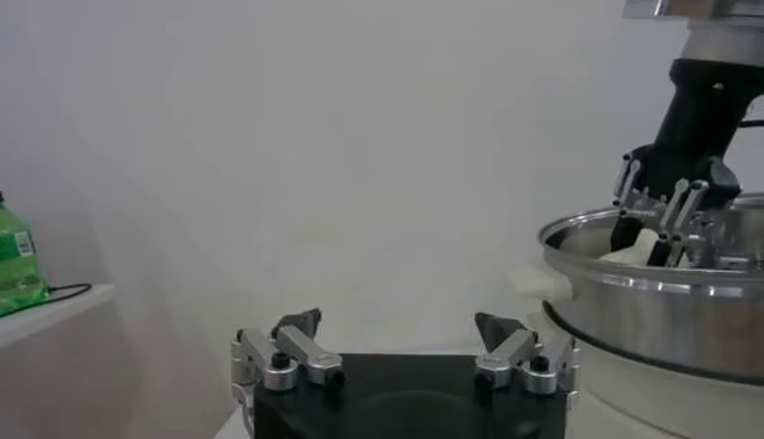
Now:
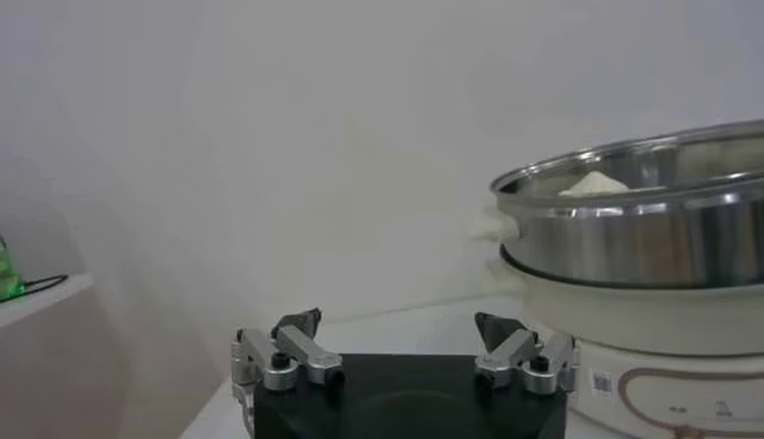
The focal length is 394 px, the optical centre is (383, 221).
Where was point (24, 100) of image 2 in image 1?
[68, 108]
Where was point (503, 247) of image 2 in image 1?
[547, 303]
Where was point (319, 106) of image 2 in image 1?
[355, 135]
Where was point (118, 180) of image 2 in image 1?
[149, 192]
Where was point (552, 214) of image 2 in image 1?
[606, 279]
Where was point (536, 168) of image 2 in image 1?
[585, 218]
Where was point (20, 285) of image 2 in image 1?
[45, 291]
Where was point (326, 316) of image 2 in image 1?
[343, 347]
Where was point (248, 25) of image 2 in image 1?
[292, 51]
